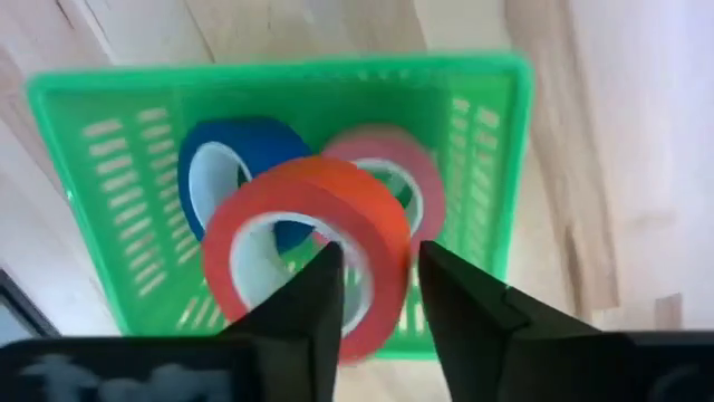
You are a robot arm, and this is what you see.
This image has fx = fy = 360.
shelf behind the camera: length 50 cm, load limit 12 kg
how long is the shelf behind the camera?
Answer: 50 cm
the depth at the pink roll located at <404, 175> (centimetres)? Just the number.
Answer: 14.8
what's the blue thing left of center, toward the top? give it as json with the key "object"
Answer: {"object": "roll of blue tape"}
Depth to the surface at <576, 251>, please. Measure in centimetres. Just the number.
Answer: 19.3
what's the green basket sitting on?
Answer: the basket is on a light wood-look surface.
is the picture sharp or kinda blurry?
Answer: it's pretty blurry overall, with soft edges on everything.
